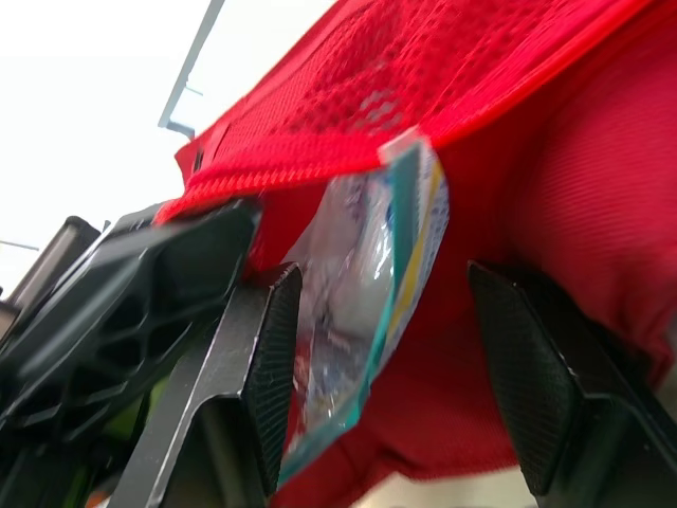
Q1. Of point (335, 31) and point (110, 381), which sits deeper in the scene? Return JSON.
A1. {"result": "point (335, 31)"}

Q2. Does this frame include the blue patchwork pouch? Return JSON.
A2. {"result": false}

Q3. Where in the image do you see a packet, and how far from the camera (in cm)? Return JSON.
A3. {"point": [360, 307], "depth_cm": 9.2}

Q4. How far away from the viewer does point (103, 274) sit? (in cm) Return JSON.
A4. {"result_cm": 7.6}

